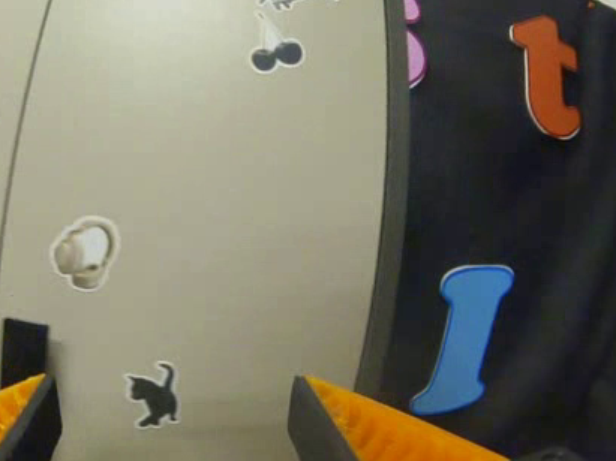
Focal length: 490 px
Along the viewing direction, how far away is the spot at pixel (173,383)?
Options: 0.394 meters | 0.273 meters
0.273 meters
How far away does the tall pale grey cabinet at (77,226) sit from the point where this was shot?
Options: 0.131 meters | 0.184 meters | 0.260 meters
0.260 meters
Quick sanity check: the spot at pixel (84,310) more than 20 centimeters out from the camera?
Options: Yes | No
Yes
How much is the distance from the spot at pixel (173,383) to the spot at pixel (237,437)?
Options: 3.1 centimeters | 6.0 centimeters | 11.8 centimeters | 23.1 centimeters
6.0 centimeters
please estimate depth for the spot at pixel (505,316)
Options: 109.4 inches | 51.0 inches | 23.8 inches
23.8 inches
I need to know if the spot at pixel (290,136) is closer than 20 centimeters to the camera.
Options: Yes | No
No
